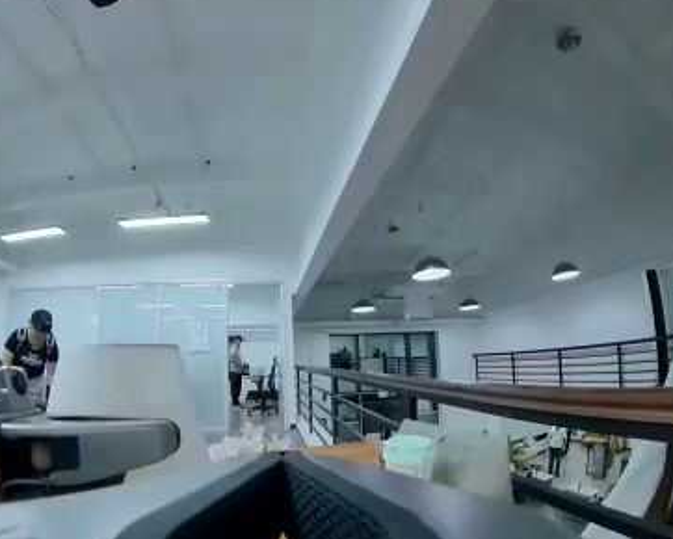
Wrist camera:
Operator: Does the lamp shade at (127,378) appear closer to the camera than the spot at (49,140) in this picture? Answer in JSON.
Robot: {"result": true}
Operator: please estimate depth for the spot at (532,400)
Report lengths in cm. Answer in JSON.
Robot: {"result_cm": 53}
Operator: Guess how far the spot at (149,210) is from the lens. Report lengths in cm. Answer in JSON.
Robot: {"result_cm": 396}
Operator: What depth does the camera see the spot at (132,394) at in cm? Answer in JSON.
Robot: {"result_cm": 20}
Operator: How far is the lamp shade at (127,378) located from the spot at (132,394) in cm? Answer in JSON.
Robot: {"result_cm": 2}
